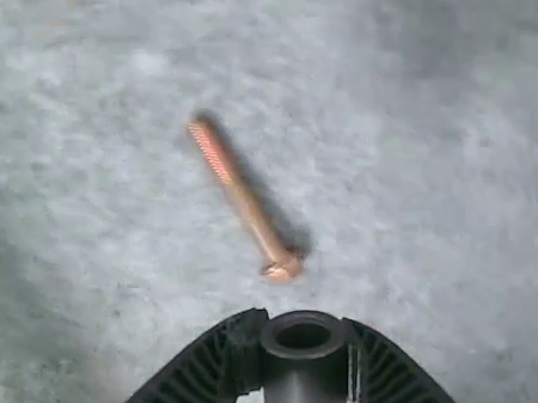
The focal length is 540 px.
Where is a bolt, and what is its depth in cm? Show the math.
Location: (285, 263)
Endpoints: (190, 125), (290, 279)
Size in pixels = √((290 − 190)² + (279 − 125)²) = 184 px
Actual size ≈ 7.4 cm
Distance from the camera = focal length × actual size ÷ size in pixels = 540 × 7.4 ÷ 184 = 21.7 cm
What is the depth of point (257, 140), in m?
0.217
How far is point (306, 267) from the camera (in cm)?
23.4
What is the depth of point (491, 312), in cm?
23.7
